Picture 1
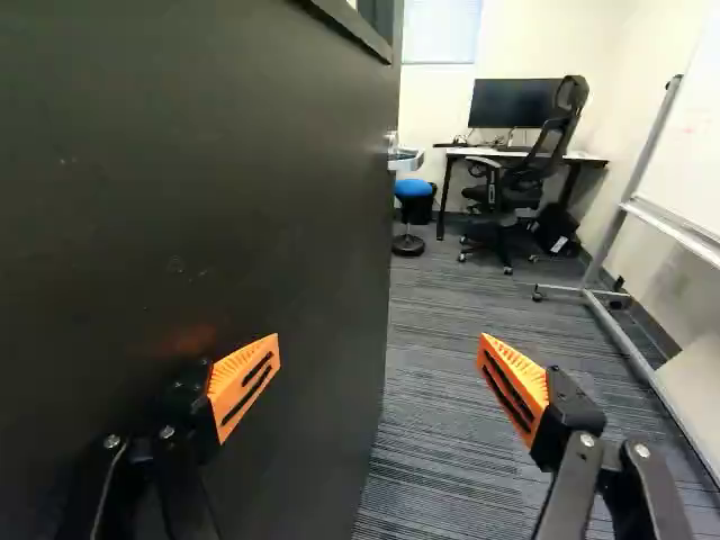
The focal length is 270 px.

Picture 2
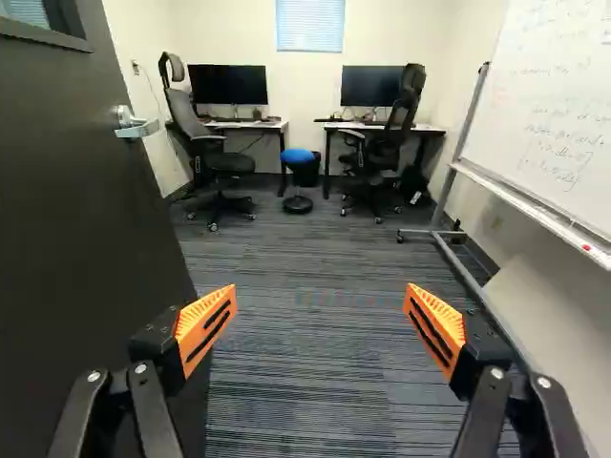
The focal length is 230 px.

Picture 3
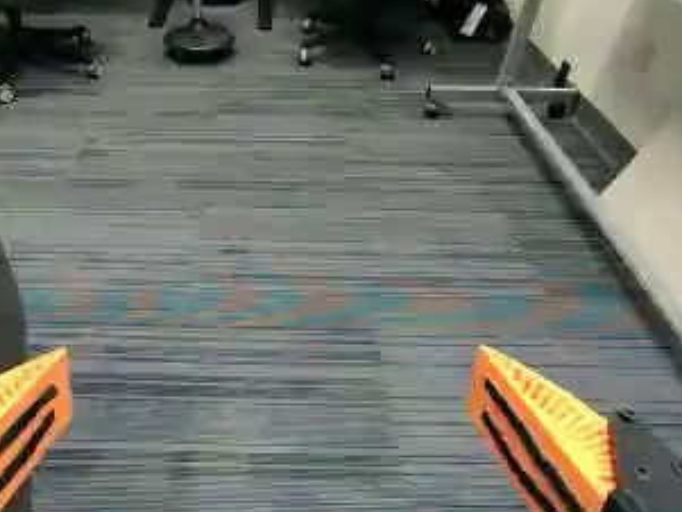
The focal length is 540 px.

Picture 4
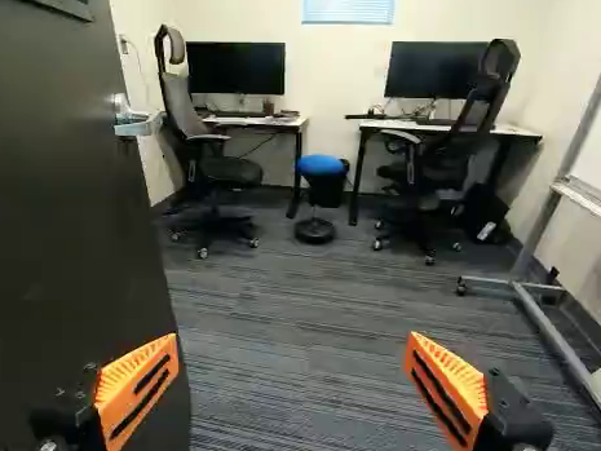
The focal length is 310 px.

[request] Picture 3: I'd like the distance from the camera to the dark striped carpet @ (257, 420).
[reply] About 1.12 meters.
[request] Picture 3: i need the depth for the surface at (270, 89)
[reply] About 2.19 meters.
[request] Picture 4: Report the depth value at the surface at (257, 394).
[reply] About 1.15 meters.
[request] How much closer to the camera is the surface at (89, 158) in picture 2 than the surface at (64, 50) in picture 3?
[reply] 1.78 meters.
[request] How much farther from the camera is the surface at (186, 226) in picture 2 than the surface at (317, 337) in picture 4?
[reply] 0.66 meters.
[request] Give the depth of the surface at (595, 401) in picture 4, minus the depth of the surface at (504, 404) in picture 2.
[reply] 1.03 meters.
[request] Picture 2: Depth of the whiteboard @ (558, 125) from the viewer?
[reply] About 0.85 meters.
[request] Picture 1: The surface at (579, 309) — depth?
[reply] About 1.71 meters.
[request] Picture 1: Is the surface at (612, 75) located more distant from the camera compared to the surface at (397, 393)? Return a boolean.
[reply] True
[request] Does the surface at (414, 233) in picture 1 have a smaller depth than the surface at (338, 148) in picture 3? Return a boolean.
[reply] False
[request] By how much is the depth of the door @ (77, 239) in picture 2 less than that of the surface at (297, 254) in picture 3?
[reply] 1.11 meters.
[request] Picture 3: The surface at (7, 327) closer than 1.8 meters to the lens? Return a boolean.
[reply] True
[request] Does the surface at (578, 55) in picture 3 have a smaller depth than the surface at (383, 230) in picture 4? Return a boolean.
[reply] True
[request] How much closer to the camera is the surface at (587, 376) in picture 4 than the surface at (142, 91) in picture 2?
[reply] 0.88 meters.
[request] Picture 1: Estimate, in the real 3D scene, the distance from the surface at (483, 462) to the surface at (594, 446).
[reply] About 1.11 meters.
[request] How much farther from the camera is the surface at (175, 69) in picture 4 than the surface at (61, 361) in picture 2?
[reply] 2.48 meters.
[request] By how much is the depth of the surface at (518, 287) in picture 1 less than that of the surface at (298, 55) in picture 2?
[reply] 0.59 meters.
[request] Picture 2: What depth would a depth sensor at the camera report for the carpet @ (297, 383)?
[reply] About 1.02 meters.
